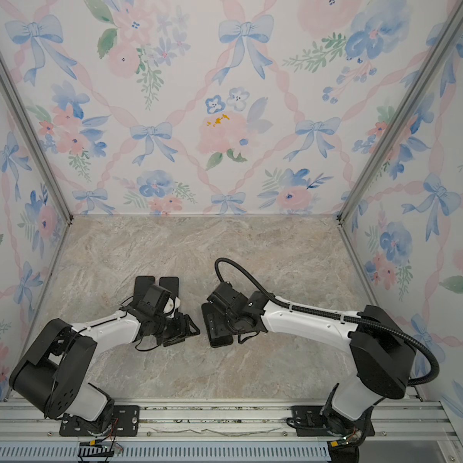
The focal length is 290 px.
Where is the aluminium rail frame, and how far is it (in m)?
(167, 431), 0.745 m
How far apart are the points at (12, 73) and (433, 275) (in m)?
1.33
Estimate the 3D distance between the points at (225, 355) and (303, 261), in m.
0.48
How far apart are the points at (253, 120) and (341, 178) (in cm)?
44.4
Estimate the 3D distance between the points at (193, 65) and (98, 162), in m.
0.47
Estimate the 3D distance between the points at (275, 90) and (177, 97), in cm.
30.1
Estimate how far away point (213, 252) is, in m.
1.11
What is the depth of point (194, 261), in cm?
108.9
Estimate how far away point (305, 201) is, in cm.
122.2
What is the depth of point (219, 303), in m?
0.70
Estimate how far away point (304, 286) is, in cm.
102.3
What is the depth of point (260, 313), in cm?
60.0
